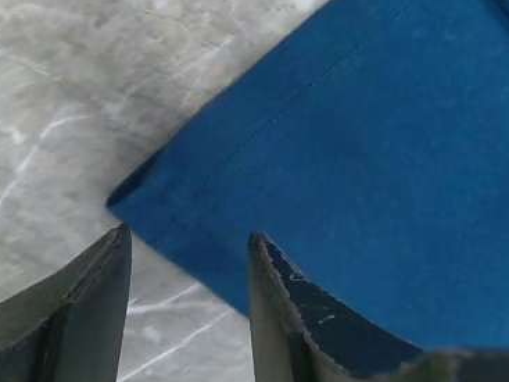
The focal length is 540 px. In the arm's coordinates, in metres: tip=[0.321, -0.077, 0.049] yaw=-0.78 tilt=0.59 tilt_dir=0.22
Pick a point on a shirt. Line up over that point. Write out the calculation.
Shirt: pixel (434, 147)
Spot straight below the gripper: (156, 192)
Offset right in the image: about 0.108 m
Offset up in the image: about 0.006 m
Image right, in the arm's axes = (cos(yaw), sin(yaw)) = (cos(-0.78), sin(-0.78)) = (0.711, -0.703)
Image up, in the arm's axes = (-sin(yaw), cos(yaw)) = (0.703, 0.711)
Move = offset right * image right + offset up * image up = 0.108 * (0.711, -0.703) + 0.006 * (0.703, 0.711) = (0.081, -0.072) m
New position = tip + move = (0.321, -0.077) + (0.081, -0.072) = (0.402, -0.149) m
Length of the move = sqrt(0.081^2 + (-0.072)^2) = 0.108 m
Lined up to begin with (within 0.02 m)? 0.108 >= 0.02, so no
